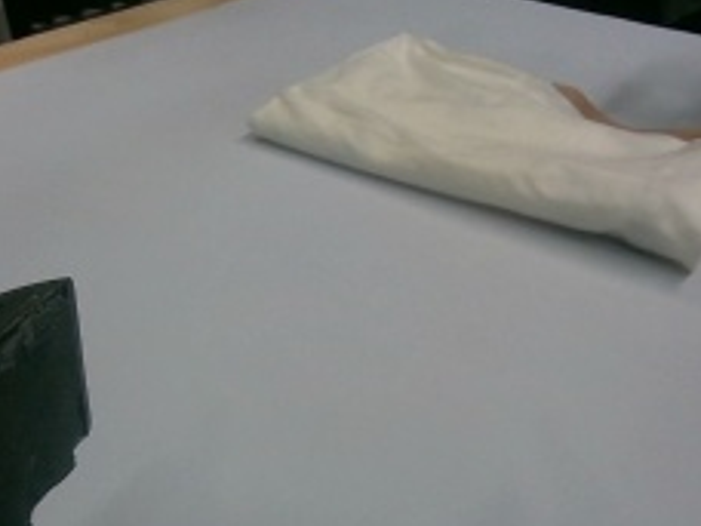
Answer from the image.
- Depth comparison between the point at <195, 121> and the point at <404, 256>: which is farther?
a. the point at <195, 121> b. the point at <404, 256>
- a. the point at <195, 121>
- How much distance lies between the point at <102, 146> and the point at <604, 247>, point to point?
a. 24 centimetres b. 95 centimetres c. 48 centimetres
- a. 24 centimetres
- Distance from the point at <567, 441> to the point at <195, 121>?
a. 14 centimetres b. 26 centimetres c. 8 centimetres
- b. 26 centimetres
- Say the depth of the point at <102, 146>.
a. 122 centimetres b. 18 centimetres c. 64 centimetres d. 34 centimetres
- d. 34 centimetres
- the depth at the point at <364, 63>?
a. 39 centimetres b. 9 centimetres c. 81 centimetres d. 18 centimetres
- a. 39 centimetres
